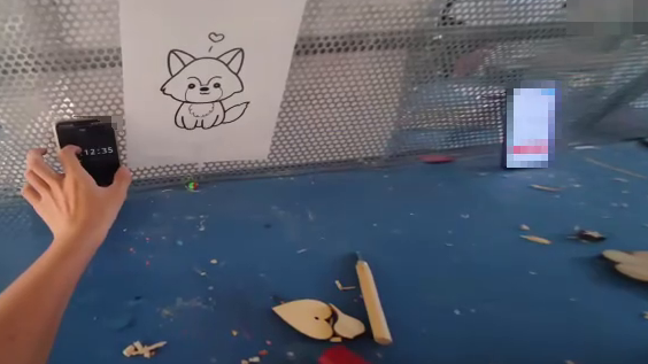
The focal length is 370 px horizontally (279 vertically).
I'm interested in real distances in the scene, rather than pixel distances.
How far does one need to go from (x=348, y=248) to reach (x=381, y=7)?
38.0cm

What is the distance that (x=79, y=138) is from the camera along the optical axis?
15.14 inches

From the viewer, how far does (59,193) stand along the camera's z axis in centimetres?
32.3

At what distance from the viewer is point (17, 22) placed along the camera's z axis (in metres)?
0.337

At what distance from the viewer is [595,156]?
0.888 metres

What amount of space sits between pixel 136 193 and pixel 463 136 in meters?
0.591

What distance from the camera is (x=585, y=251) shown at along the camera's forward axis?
0.564 metres

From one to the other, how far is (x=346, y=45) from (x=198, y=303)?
442mm

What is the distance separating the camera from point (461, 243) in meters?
0.526

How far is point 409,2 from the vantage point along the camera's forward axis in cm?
52.4

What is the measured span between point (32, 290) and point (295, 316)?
0.225 metres

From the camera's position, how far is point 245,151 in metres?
0.546

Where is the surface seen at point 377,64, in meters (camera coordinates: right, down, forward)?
(0.062, -0.210, 0.570)

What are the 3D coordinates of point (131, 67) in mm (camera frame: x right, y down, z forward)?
(-205, -177, 372)

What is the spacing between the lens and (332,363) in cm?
30.0

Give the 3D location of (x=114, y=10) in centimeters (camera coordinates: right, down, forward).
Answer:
(-20.4, -24.5, 33.2)
